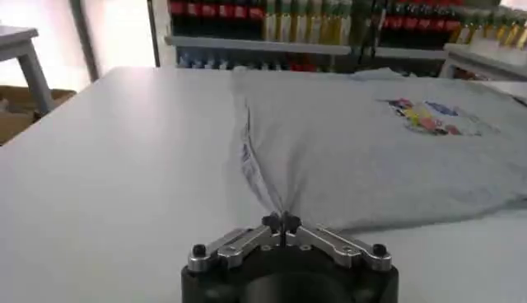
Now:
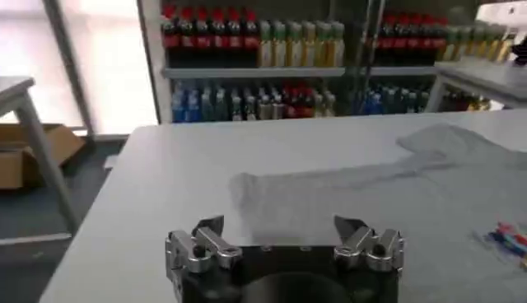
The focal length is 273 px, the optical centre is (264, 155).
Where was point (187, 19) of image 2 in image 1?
out of view
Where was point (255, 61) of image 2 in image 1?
[260, 34]
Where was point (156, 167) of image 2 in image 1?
[124, 95]
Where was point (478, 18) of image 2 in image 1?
[501, 3]
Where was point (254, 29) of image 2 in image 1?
[259, 2]
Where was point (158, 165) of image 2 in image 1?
[127, 94]
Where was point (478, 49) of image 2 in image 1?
[495, 34]
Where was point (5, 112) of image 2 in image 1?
[6, 58]
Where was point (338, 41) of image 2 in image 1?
[344, 18]
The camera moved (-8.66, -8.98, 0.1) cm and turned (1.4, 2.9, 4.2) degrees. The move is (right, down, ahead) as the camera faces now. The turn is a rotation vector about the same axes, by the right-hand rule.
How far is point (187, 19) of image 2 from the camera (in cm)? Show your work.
In image 1: out of view, so can't triangulate
Estimated depth ≈ 119.3 cm
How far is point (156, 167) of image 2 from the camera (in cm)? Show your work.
In image 1: (124, 95)
Lens distortion: small
Corrected for the turn = (124, 95) rotated by (-1.4, -2.9, -4.2) degrees = (103, 112)
Parallax in y = 112 − 167 = -55 px
Pixels from centre = 112 − 155 = -43 px
Depth = (focal length × move down − pixels from centre × move ahead) / parallax = (273 × (-8.98) − (-43) × 0.1) / (-55) = (-2451.54 − (-4.3)) / (-55) = -2447.24 / (-55) = 44.5 cm
